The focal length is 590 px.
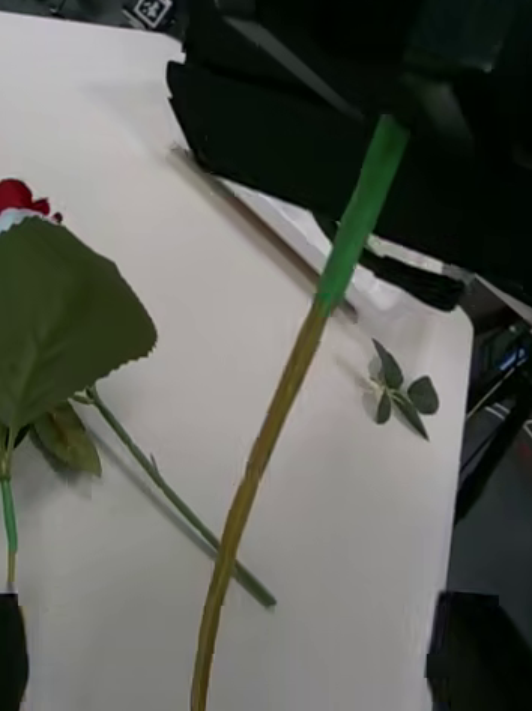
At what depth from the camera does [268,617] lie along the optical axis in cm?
36.2

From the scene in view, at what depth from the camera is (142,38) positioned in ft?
2.867

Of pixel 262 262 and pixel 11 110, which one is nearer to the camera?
pixel 11 110

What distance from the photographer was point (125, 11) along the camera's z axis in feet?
6.359

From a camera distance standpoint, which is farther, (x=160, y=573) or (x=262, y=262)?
(x=262, y=262)

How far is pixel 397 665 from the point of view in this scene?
0.406 metres

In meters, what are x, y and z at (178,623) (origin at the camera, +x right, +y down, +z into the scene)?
(-0.047, 0.142, 0.320)

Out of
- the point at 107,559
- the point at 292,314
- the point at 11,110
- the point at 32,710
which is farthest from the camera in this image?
the point at 292,314

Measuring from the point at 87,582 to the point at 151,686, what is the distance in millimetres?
58

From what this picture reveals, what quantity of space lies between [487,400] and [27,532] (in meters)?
1.013

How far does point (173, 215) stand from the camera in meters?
0.588

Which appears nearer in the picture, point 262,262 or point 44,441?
point 44,441

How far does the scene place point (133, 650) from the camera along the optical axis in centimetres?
29.6

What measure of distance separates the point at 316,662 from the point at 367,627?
59 millimetres

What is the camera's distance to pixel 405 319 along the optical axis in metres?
0.805

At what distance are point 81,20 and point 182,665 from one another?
89.82 inches

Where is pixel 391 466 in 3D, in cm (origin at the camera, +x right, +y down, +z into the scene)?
(11.4, 10.1, 55.4)

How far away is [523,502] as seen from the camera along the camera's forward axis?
2573mm

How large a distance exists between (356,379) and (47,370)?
408 mm

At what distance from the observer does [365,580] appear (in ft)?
1.434

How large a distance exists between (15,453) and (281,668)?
0.193 m

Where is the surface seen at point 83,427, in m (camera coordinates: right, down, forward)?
(-0.111, 0.043, 0.355)

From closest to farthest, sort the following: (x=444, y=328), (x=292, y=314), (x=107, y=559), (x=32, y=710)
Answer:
(x=32, y=710) < (x=107, y=559) < (x=292, y=314) < (x=444, y=328)
